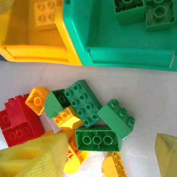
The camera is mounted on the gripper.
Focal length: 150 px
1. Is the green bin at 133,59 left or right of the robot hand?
Right.
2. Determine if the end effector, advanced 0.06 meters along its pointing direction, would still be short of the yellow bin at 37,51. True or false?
True.
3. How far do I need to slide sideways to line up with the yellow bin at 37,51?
Left: 0.097 meters.
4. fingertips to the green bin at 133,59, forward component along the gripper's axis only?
Around 0.091 meters.
